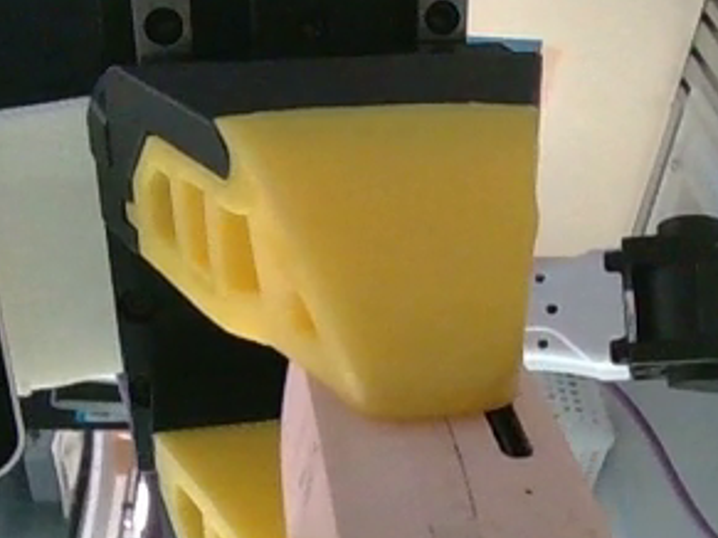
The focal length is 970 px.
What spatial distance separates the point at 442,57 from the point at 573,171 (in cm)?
73.9

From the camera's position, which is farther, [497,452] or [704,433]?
[704,433]

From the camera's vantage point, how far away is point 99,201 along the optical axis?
0.168 m

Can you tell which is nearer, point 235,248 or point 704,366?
point 235,248

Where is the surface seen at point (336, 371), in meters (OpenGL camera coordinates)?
(-0.002, -0.009, -0.089)

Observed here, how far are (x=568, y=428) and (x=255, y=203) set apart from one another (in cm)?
86.5

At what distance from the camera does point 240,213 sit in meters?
0.099

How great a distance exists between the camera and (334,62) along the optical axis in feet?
0.381

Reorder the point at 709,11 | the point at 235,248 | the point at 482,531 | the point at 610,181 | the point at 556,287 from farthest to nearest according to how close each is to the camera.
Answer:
1. the point at 610,181
2. the point at 709,11
3. the point at 556,287
4. the point at 235,248
5. the point at 482,531

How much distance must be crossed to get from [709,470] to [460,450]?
705 millimetres

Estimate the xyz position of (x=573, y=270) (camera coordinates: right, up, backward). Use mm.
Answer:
(110, -1, -487)

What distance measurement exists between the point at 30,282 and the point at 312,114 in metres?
0.089

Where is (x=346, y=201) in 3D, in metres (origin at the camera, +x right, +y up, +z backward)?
(-0.001, 0.006, -0.091)

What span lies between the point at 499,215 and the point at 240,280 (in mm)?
29

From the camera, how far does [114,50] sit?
15.6 cm

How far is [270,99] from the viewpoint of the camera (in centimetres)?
10.4

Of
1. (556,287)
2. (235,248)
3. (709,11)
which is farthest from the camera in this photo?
(709,11)

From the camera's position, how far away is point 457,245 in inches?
3.60

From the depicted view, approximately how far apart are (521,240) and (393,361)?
1.8cm

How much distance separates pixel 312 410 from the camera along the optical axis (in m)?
0.089

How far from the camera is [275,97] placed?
0.345 feet

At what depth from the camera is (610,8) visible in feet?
2.402

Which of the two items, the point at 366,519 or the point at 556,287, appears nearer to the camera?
the point at 366,519
